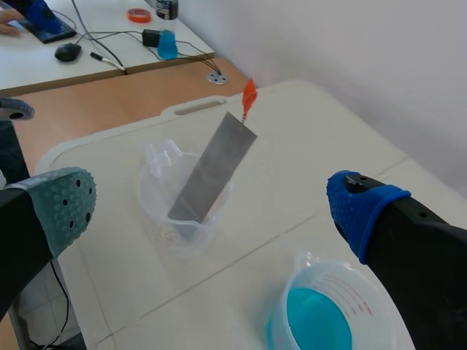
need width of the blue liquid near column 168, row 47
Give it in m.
Roughly 0.060 metres

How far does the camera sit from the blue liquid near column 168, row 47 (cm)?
Roughly 95.2 centimetres

